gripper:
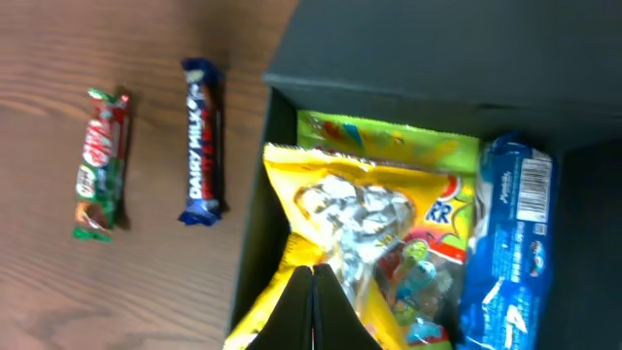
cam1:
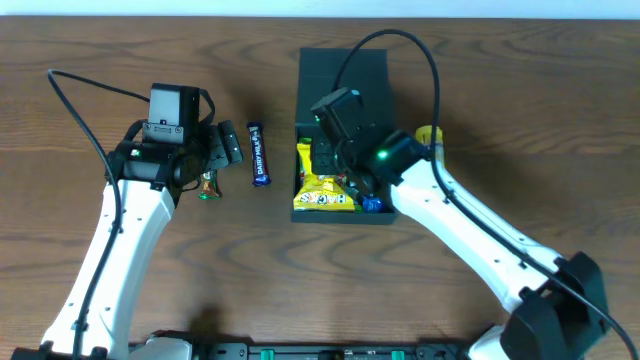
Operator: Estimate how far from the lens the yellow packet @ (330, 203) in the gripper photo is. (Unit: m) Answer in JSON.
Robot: {"estimate_m": 0.183}
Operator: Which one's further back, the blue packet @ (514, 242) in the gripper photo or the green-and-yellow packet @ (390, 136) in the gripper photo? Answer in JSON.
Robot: {"estimate": "green-and-yellow packet"}
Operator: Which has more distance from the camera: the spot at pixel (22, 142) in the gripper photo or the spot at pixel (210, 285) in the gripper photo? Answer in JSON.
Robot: {"estimate": "spot at pixel (22, 142) in the gripper photo"}
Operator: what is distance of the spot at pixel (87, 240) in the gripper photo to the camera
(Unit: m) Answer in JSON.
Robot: {"estimate_m": 0.310}
